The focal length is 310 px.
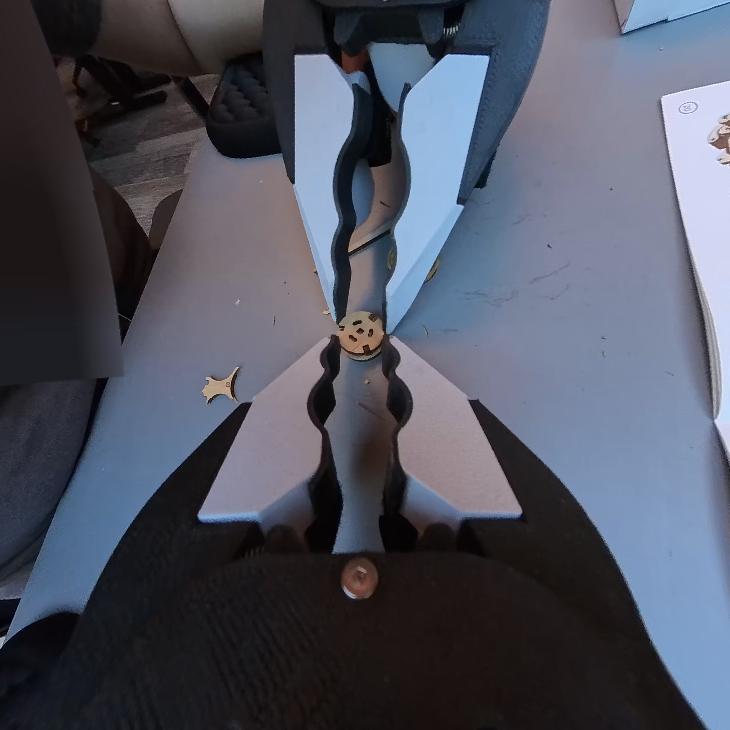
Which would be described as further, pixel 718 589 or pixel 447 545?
pixel 718 589

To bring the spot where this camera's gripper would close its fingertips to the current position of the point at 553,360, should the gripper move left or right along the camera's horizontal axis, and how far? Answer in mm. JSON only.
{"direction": "right", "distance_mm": 82}

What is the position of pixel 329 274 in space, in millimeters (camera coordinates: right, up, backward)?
(-16, 42, -140)

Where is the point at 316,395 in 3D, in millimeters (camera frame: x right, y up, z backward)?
(-15, -10, -99)

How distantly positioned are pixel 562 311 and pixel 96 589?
16.8 cm

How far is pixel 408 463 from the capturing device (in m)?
0.07

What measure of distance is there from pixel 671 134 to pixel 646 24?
0.240 feet

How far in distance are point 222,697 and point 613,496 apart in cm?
13.0

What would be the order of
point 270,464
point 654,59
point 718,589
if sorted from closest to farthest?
point 270,464 < point 718,589 < point 654,59

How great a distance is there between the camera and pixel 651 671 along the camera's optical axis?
0.04 meters

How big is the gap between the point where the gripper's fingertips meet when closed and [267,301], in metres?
0.08

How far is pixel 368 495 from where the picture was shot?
14.0 centimetres

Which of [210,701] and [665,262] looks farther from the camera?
[665,262]

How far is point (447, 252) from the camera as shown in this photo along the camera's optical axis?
16.2 centimetres

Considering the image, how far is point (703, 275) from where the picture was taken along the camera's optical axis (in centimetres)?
11.7

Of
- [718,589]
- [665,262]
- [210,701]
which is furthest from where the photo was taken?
[665,262]

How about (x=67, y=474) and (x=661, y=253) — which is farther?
(x=67, y=474)

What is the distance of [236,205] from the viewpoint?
0.23 metres

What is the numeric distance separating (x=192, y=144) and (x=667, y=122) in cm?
213.2

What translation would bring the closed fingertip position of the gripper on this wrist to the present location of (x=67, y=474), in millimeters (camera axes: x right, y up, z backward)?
(-195, -85, -49)

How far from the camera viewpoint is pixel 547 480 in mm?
70

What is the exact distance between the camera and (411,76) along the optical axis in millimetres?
118

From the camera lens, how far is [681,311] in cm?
12.0

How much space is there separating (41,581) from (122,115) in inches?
114.50

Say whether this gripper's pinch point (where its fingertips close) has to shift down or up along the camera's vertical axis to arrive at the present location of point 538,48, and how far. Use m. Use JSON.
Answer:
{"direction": "up", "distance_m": 0.079}

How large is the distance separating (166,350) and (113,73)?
2.69 meters

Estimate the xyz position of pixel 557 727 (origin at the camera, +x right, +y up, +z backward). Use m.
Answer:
(0.023, -0.044, -0.037)
